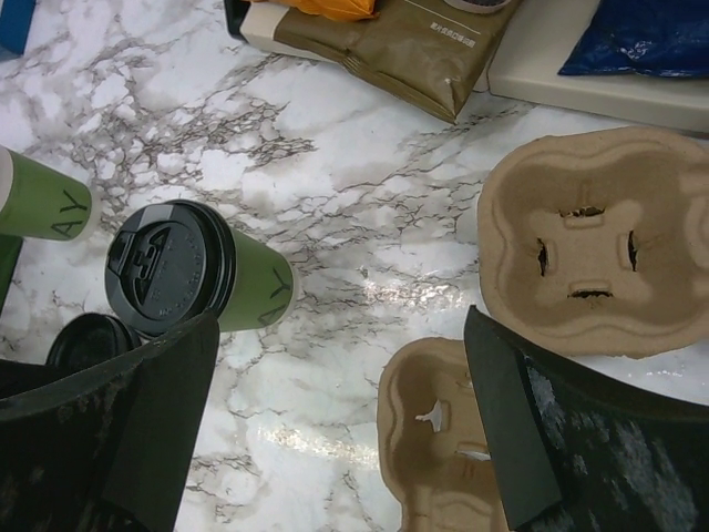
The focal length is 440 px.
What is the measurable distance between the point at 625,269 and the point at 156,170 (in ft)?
1.38

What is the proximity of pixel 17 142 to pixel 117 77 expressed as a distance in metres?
0.18

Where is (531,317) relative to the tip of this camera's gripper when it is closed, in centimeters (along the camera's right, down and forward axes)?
(9.0, 0.4, 6.1)

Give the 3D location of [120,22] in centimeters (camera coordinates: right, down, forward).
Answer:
(-28.0, -29.0, 50.8)

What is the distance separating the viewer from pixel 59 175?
0.43 metres

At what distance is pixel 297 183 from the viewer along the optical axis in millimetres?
372

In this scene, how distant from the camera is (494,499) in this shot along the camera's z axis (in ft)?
0.79

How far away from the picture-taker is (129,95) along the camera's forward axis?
47.8cm

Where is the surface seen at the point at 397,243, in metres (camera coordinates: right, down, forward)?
(0.030, -0.019, 0.329)

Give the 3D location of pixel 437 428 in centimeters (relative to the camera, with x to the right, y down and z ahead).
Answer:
(5.4, 10.8, 29.2)

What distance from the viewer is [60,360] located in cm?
40.5

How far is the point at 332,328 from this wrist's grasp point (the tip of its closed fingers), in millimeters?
191

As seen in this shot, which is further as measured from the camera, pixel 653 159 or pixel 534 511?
pixel 653 159

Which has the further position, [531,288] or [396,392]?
[396,392]

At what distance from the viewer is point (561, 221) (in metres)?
0.24

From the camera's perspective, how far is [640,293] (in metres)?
0.22

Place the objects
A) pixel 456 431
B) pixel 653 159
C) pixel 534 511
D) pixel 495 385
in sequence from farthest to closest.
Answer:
pixel 456 431, pixel 653 159, pixel 495 385, pixel 534 511

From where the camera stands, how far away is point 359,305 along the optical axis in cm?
33.2

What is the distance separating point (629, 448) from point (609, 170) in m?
0.19

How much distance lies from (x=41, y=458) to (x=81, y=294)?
0.46 m

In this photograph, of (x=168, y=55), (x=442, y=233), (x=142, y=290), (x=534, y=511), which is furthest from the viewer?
(x=168, y=55)

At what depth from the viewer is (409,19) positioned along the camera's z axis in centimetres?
28.5

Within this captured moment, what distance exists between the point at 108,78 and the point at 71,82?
6.6cm

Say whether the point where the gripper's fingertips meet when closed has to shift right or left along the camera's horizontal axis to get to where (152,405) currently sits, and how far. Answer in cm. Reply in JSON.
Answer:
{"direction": "left", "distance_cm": 4.3}

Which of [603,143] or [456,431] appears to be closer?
[603,143]

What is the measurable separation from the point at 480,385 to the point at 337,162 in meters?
0.26

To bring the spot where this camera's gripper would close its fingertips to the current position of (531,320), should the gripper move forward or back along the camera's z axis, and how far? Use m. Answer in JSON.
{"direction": "forward", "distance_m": 0.059}
